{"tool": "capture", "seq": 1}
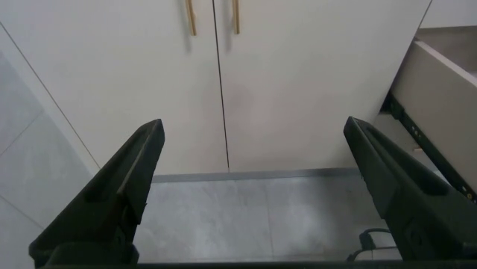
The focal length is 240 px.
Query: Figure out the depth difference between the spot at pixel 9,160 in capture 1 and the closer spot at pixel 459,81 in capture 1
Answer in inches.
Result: 3.0 inches.
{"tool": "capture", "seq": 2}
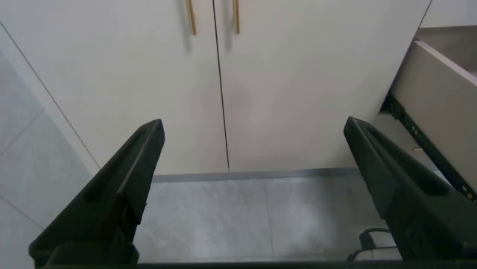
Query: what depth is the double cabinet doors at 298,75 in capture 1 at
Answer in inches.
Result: 22.0 inches.
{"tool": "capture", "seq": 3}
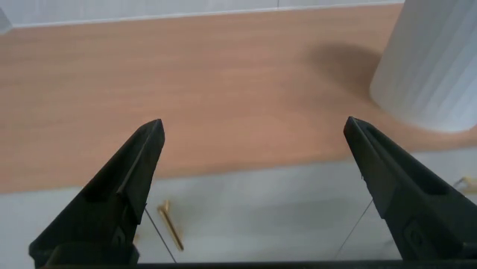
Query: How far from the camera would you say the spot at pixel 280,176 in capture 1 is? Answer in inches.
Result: 36.4 inches.
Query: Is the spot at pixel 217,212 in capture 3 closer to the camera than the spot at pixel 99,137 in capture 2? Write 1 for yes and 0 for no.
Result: 1
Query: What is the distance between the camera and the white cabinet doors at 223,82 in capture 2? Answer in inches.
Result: 22.3 inches.
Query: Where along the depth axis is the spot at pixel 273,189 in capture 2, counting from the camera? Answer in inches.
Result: 35.3 inches.
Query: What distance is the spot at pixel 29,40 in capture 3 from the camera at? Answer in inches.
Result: 21.7 inches.
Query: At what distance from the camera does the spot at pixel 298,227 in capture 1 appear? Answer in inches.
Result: 30.7 inches.
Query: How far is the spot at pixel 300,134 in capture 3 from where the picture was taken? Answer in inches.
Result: 12.6 inches.
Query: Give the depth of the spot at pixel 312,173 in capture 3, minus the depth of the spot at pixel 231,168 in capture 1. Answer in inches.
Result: -18.0 inches.
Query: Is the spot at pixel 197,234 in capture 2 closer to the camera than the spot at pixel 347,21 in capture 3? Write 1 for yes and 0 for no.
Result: 0
